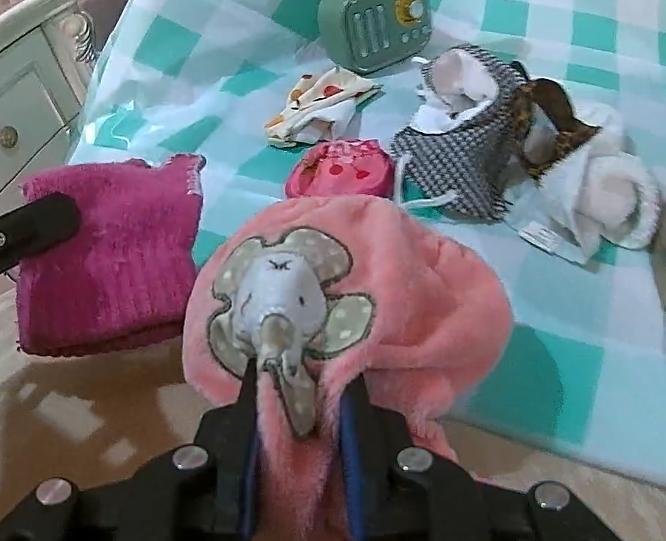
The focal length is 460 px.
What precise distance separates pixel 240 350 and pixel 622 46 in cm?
52.9

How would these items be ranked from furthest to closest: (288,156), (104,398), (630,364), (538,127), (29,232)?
(288,156) → (538,127) → (104,398) → (630,364) → (29,232)

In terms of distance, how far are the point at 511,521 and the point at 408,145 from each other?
241 millimetres

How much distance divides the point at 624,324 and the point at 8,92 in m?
0.66

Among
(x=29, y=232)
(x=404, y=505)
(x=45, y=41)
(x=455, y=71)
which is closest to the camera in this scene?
(x=404, y=505)

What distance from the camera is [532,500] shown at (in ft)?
0.22

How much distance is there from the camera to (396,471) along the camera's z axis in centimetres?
7.6

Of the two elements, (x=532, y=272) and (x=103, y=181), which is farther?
(x=532, y=272)

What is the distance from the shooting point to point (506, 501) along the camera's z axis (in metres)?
0.07

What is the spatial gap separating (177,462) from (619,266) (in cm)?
24.4

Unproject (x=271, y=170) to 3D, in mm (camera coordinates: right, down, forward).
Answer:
(-47, -76, 339)

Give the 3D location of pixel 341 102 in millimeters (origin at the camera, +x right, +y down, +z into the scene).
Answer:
(9, -141, 366)

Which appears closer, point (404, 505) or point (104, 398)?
point (404, 505)

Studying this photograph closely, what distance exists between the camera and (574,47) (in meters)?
0.41

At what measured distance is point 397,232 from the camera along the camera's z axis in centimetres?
13.5

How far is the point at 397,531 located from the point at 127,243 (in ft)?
0.47

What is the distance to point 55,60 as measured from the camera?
0.50 meters

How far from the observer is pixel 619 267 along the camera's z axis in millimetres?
220

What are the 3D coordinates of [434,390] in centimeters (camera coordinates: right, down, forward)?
(2.7, 3.1, 11.4)

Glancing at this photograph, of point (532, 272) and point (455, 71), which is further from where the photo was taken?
point (455, 71)

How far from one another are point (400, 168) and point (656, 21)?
0.42m

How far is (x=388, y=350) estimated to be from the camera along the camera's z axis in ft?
0.35

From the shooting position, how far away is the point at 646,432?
0.522 feet
